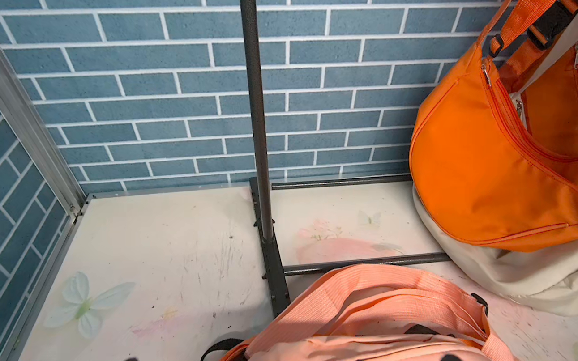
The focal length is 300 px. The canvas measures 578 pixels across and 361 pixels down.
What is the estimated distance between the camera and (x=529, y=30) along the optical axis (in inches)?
17.56

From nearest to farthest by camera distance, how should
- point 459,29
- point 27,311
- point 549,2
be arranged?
point 549,2
point 27,311
point 459,29

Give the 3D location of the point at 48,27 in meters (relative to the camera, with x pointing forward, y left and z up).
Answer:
(0.443, 0.349, 0.208)

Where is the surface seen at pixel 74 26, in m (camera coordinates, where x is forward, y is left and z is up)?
(0.445, 0.313, 0.210)

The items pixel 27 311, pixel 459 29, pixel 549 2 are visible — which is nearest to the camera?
pixel 549 2

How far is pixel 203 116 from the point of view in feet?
1.78

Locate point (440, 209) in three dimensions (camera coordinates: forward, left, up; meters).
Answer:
(0.471, -0.237, -0.043)

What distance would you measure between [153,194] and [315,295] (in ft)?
1.28

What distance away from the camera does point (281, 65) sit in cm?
49.5

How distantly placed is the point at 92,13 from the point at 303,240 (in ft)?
1.48

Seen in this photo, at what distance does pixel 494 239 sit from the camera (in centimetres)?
40.9

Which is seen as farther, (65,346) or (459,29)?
(459,29)

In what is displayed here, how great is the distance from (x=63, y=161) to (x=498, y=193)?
28.73 inches

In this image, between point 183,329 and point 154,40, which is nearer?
point 183,329

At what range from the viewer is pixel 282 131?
22.64 inches

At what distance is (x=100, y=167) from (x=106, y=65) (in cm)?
19.5

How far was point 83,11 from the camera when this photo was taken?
43.6 cm

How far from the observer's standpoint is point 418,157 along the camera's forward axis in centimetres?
49.2

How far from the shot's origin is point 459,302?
373 mm

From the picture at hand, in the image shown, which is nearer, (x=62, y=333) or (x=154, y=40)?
(x=62, y=333)

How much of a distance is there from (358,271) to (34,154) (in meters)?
0.56

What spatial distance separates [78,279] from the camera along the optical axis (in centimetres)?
45.7

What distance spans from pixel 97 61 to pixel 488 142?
600 millimetres
